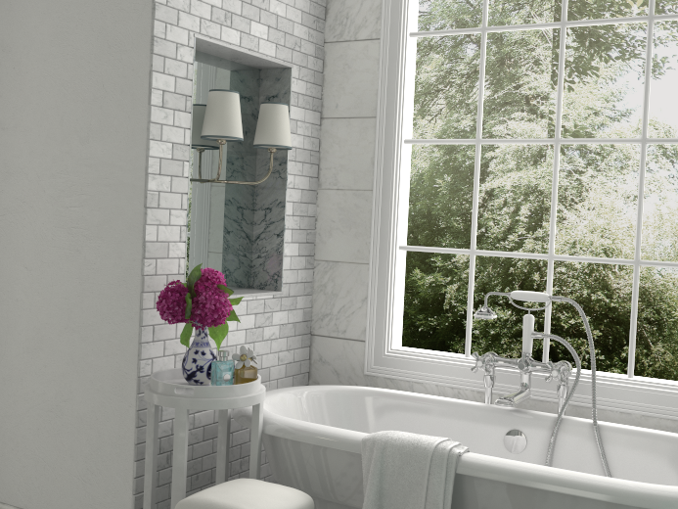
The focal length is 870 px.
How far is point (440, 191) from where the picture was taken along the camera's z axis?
31.8ft

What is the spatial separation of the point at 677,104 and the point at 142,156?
645cm

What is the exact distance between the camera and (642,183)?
11.9 feet

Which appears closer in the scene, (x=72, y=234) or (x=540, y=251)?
(x=72, y=234)

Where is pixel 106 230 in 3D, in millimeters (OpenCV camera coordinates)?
(-940, -97, 3565)

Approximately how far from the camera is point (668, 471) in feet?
10.7

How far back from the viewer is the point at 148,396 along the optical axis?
3.20 metres

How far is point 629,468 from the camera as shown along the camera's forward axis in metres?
3.34

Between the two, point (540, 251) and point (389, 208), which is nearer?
point (389, 208)

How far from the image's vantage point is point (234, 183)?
4.04 m

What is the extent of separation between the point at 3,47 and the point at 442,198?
6.37 m

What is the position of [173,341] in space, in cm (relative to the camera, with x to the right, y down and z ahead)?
(-68, 36, 362)

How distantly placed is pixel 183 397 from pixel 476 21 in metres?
7.33

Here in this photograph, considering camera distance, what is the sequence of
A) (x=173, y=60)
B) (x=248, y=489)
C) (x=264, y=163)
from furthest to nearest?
(x=264, y=163) > (x=173, y=60) > (x=248, y=489)

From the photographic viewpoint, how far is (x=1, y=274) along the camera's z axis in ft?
12.8

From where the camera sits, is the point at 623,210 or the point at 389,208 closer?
the point at 389,208

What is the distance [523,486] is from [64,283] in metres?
2.07

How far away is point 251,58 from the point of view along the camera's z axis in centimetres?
402

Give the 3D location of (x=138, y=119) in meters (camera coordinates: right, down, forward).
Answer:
(-0.79, -0.53, 3.47)

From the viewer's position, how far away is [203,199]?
4006 mm

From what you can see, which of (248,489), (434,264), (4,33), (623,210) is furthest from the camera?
(434,264)

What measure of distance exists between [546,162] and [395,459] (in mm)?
6632

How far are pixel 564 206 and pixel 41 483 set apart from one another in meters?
6.48
